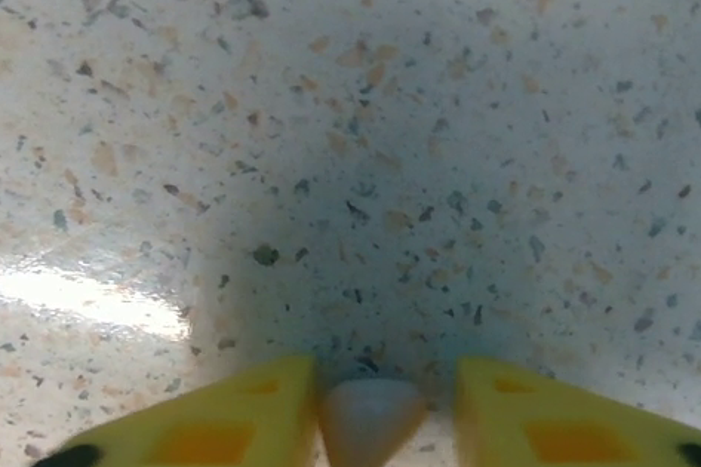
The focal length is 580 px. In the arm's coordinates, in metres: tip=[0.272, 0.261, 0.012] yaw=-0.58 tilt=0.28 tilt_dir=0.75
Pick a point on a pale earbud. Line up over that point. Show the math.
Pale earbud: at (371, 418)
Going straight down, the gripper lands at: (384, 384)
Offset right in the picture ≈ -0.002 m
Offset up in the picture ≈ 0.000 m
Picture right, in the arm's axes = (cos(yaw), sin(yaw)) = (cos(-0.58), sin(-0.58)) = (0.836, -0.548)
Picture up, in the arm's axes = (-sin(yaw), cos(yaw)) = (0.548, 0.836)
Move = offset right × picture right + offset up × picture up = -0.002 × (0.836, -0.548) + 0.000 × (0.548, 0.836) = (-0.002, 0.001) m
Goal = tip + move = (0.272, 0.261) + (-0.002, 0.001) = (0.270, 0.262) m
Distance to move = √((-0.002)² + 0.001²) = 0.002 m
Lined up to begin with (within 0.02 m)? 0.002 < 0.02, so yes
